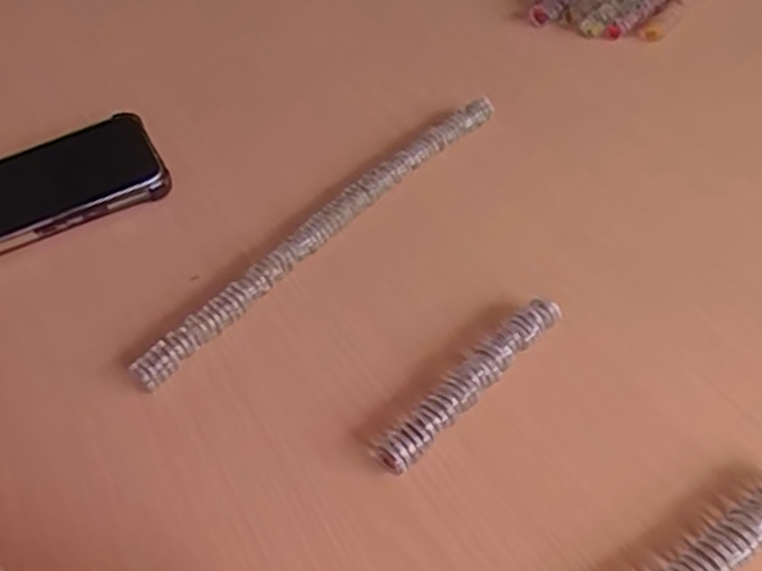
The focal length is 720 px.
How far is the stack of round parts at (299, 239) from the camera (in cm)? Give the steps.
Edges: (136, 379), (483, 98)
True size ≈ 24.2 cm
Size in the image = sqrt((483 - 136)^2 + (379 - 98)^2) = 447 px
Depth = focal length * true size / size in the image = 720 * 24.2 / 447 = 39.0 cm
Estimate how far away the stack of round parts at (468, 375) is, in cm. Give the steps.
Edges: (549, 301), (383, 467)
True size ≈ 10.4 cm
Size in the image = sqrt((549 - 383)^2 + (467 - 301)^2) = 235 px
Depth = focal length * true size / size in the image = 720 * 10.4 / 235 = 31.9 cm
